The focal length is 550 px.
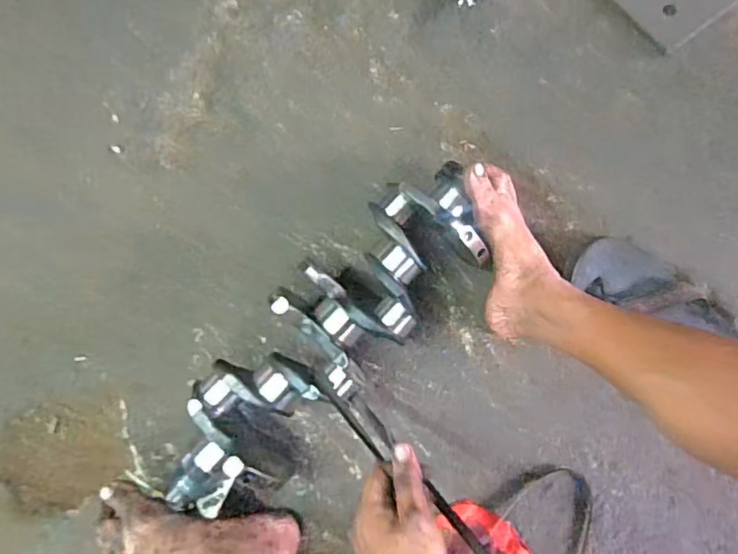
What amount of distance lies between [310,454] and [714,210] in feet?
2.164

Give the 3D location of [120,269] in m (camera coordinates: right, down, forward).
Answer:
(-0.341, -0.015, 0.859)

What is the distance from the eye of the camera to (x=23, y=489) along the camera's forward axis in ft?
2.711

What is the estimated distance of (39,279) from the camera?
89.8 cm

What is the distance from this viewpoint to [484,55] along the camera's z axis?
0.805m

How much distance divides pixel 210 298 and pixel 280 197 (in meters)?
0.173

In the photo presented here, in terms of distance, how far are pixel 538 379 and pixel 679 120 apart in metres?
0.442

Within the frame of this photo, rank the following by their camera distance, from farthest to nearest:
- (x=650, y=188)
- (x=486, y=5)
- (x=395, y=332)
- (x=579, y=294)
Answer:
(x=486, y=5) → (x=650, y=188) → (x=395, y=332) → (x=579, y=294)

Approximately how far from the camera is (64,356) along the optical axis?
0.870 metres

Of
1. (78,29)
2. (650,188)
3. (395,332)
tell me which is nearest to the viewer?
(395,332)

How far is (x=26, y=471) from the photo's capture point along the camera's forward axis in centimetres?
83.1

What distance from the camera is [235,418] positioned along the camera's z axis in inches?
28.62

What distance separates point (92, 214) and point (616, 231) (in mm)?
770

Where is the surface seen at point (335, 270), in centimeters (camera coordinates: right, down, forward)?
(-3.9, -1.1, 78.9)

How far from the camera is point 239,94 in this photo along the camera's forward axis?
884 millimetres

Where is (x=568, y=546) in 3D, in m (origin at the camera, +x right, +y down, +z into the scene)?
(0.253, 0.336, 0.666)

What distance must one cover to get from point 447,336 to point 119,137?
0.581 metres

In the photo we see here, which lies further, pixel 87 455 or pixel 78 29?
pixel 78 29

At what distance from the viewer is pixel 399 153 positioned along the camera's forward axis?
807 millimetres

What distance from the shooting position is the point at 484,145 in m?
0.779

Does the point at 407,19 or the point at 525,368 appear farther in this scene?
the point at 407,19

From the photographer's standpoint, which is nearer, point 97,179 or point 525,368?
point 525,368

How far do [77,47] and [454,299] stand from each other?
0.726 m
